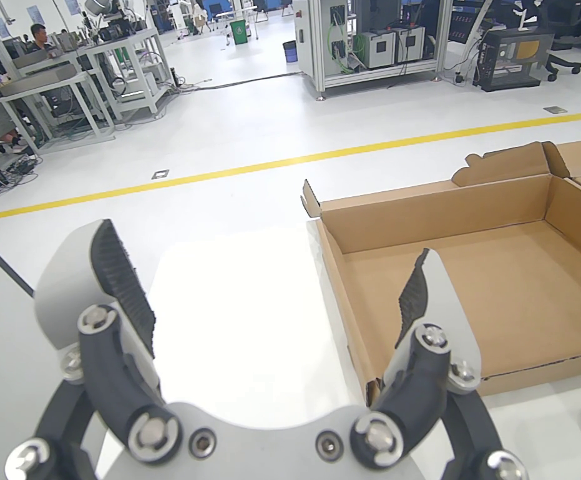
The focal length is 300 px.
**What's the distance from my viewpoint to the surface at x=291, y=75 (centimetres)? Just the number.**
364.2

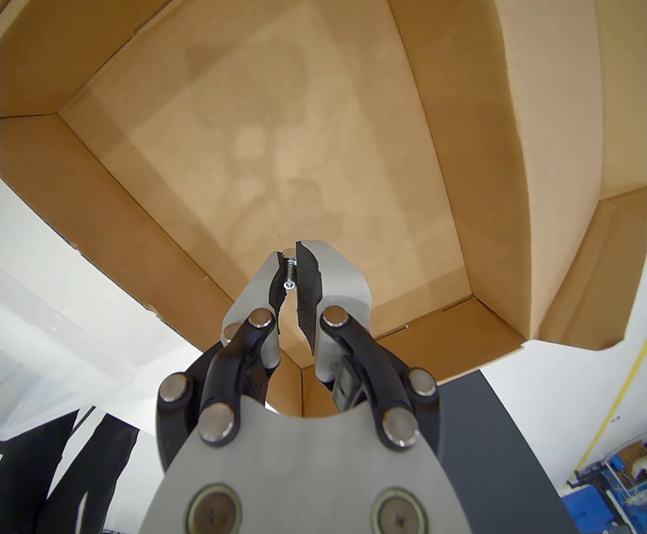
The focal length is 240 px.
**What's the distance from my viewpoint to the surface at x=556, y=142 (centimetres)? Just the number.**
13.3

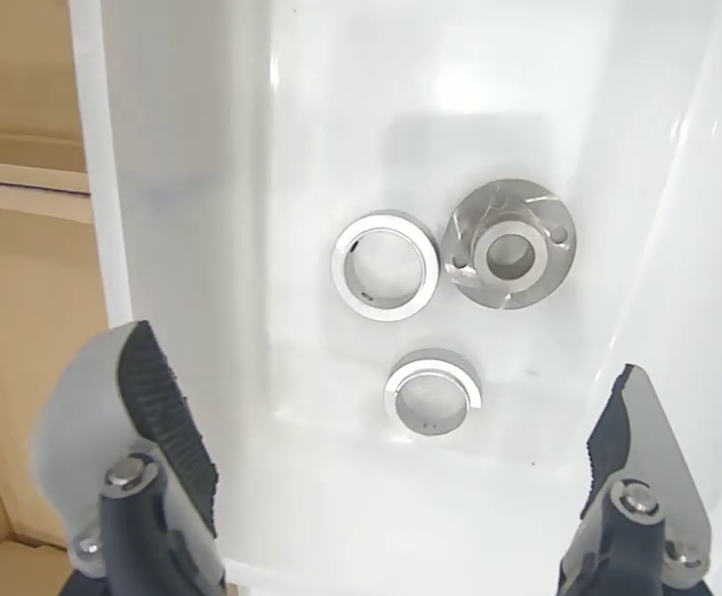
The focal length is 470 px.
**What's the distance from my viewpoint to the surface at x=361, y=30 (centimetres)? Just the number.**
19.6

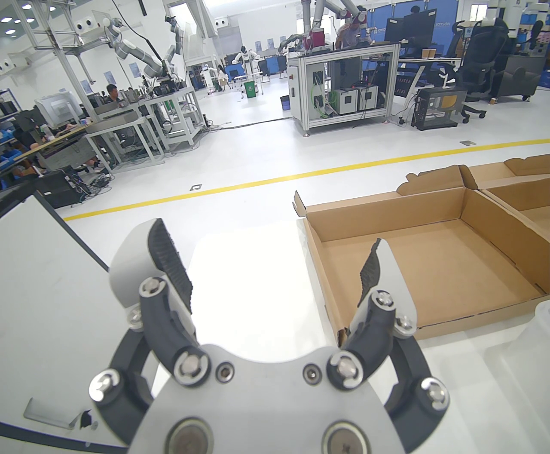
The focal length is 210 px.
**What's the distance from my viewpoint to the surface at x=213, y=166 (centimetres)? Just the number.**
266.3

